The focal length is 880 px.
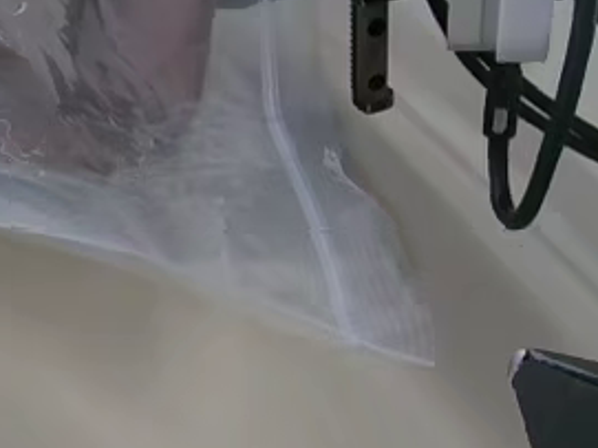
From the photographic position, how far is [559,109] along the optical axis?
25.5 cm

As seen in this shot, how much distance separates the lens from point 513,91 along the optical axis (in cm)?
25.5

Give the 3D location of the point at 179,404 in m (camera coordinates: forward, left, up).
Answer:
(0.177, 0.024, -0.037)

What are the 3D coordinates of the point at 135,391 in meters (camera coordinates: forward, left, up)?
(0.170, 0.032, -0.034)

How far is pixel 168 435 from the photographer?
0.170m

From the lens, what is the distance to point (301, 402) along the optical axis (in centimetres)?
20.2

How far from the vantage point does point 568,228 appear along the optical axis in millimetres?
388

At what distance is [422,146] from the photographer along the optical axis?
0.347m

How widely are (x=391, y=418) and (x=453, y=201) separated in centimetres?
13.0

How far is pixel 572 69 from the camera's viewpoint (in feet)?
0.832

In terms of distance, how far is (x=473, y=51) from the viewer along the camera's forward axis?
24.7cm

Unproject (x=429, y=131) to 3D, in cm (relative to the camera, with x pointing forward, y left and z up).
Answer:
(36.1, -4.9, 3.5)

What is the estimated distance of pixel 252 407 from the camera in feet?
0.628
